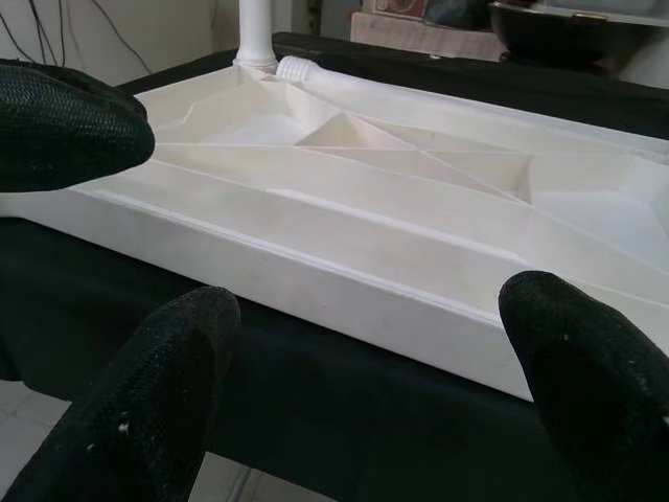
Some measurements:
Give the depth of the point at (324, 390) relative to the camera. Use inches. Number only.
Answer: 8.5
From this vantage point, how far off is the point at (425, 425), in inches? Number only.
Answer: 8.1
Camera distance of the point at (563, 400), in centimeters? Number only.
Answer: 7.6
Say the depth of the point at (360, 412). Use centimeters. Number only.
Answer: 21.4
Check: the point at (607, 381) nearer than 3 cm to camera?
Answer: No
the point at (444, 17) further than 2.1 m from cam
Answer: No
